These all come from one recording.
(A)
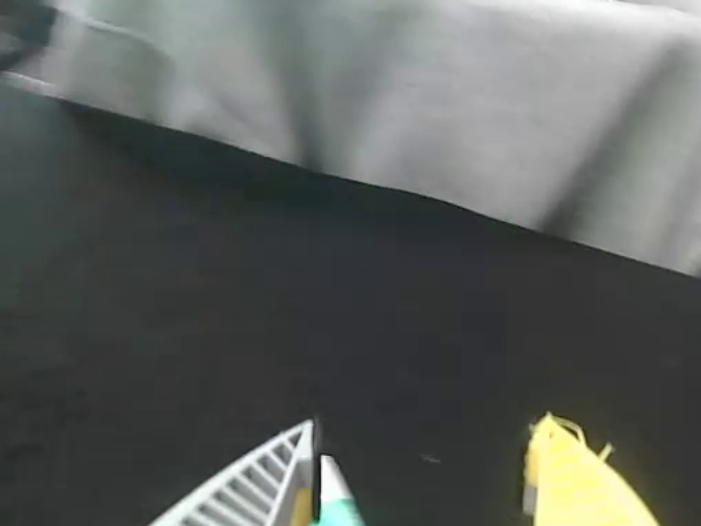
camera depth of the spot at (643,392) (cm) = 34
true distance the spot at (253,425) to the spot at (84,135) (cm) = 24
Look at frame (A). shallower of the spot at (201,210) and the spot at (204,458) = spot at (204,458)
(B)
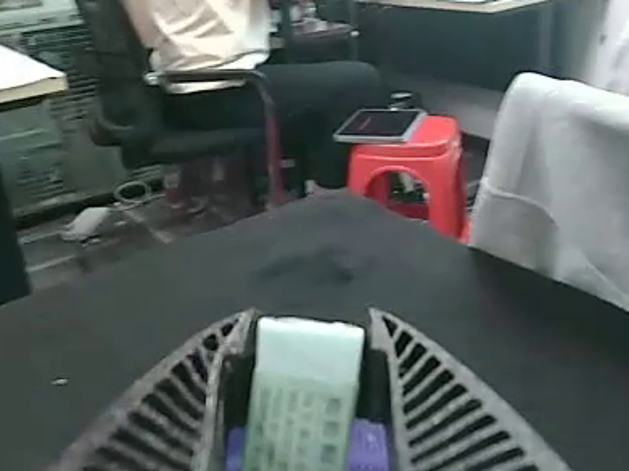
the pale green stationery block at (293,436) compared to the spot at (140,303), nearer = pale green stationery block at (293,436)
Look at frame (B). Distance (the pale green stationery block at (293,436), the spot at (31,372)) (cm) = 42
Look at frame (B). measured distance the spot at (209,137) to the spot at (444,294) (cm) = 126
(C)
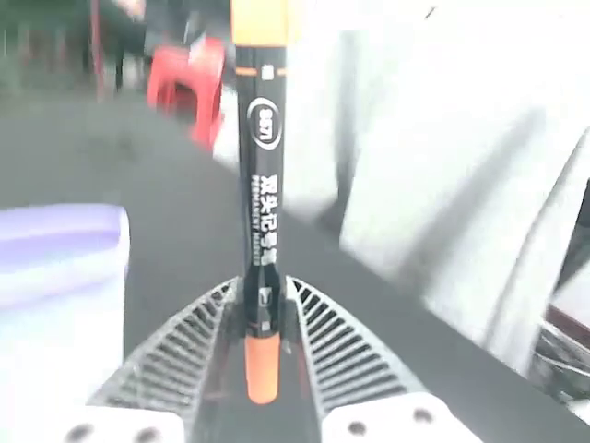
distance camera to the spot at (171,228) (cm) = 49
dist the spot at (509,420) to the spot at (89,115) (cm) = 65
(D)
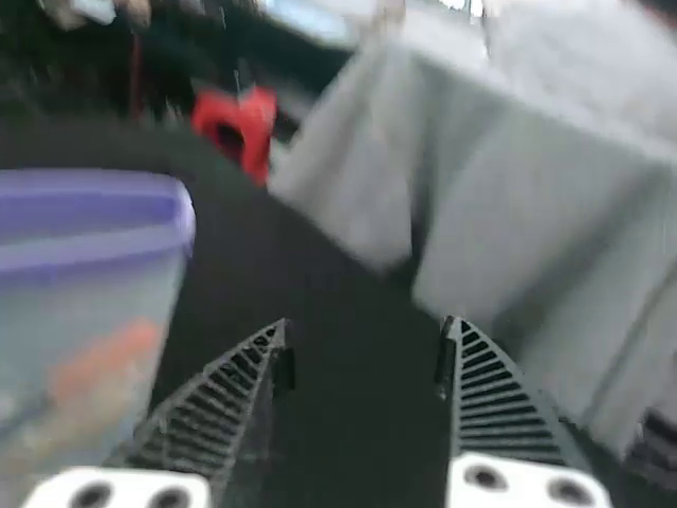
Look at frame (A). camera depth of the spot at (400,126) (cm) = 42
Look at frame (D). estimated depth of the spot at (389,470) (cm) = 35
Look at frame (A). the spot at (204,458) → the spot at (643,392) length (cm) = 23
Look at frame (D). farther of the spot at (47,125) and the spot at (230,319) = spot at (47,125)
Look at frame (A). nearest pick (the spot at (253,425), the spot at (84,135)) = spot at (253,425)
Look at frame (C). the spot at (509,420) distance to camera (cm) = 42
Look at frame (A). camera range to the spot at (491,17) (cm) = 39
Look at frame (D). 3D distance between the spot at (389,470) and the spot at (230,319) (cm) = 18
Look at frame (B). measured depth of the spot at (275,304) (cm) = 54
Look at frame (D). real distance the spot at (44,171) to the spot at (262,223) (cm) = 23
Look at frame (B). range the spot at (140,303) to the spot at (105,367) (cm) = 7
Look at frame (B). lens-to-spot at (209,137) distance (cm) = 172
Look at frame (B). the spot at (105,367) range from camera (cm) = 50
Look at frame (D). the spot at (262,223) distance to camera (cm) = 54
